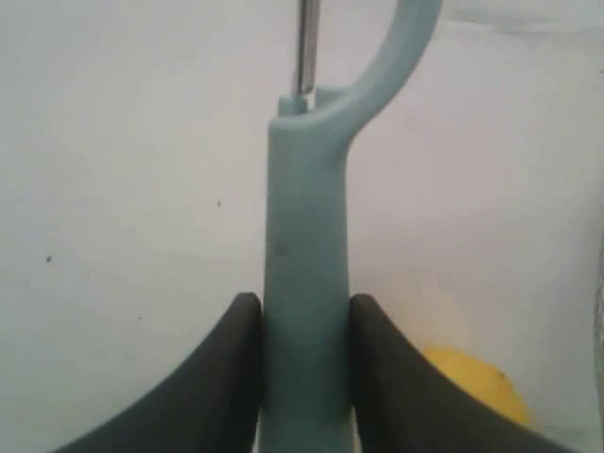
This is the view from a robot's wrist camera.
how far away is the lemon seen at (477,380) from the camera in this shot
(Unit: m)
about 0.157 meters
Next: the pale teal peeler seen at (307,237) or point (340,75), which is closer to the camera?
the pale teal peeler seen at (307,237)
Tell me which of point (271,368) and point (457,70) is more distant from the lens.
point (457,70)
I need to know which is nearer the camera, point (500,93) or point (79,435).
point (500,93)
Point (152,59) and point (40,409): which one is nearer to the camera?
point (152,59)
How far apart are point (457,70) and the lemon seen at (477,380) in real space, point to point? (Unit: m)
about 0.104 meters
